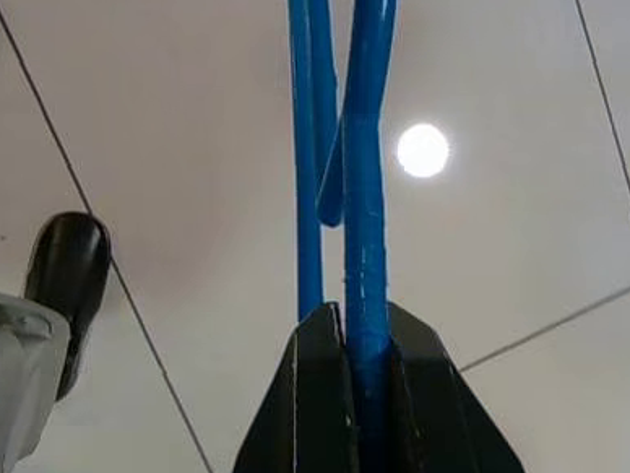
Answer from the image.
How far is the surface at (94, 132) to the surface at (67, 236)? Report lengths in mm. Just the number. 110
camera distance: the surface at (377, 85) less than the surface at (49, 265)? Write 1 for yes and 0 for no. 1
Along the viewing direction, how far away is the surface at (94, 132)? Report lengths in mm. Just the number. 652
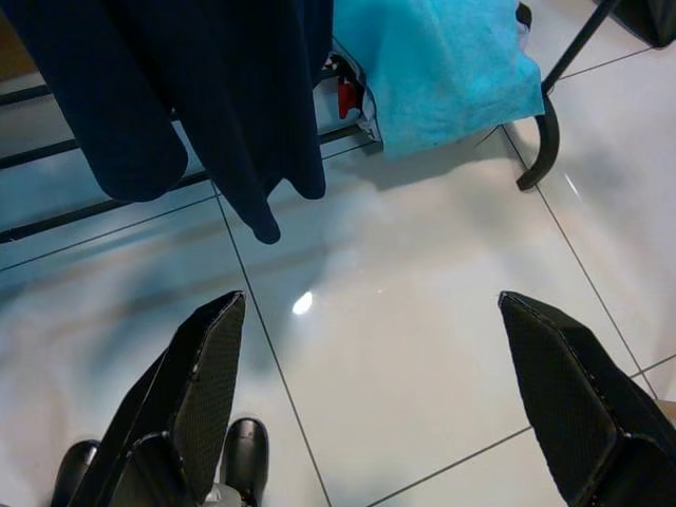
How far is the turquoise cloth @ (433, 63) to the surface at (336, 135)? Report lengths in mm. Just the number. 255
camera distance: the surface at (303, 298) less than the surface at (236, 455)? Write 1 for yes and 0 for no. 0
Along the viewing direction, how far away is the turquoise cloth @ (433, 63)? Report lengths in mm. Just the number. 657
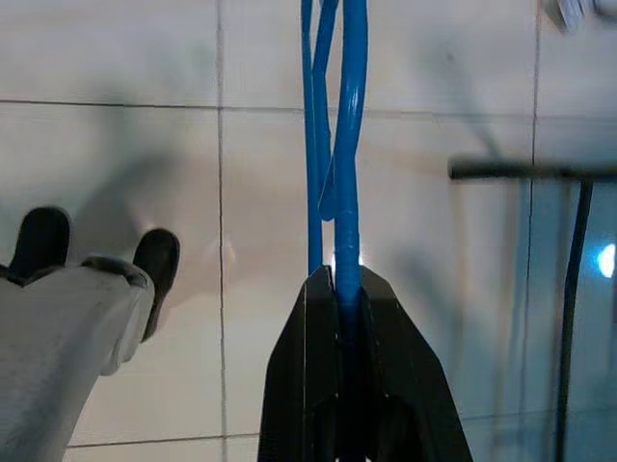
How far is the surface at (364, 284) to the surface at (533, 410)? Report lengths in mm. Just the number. 877
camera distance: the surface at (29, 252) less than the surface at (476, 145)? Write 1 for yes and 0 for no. 1
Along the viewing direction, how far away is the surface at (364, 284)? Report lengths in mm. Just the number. 85
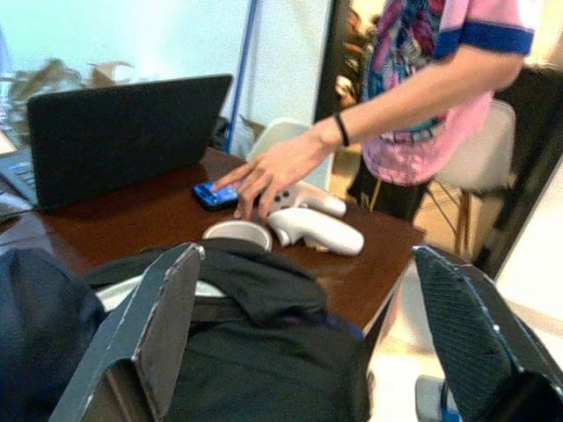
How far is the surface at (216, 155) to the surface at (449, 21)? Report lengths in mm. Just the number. 477
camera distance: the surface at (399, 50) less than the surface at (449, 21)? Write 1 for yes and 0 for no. 0
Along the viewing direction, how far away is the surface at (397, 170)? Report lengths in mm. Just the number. 828
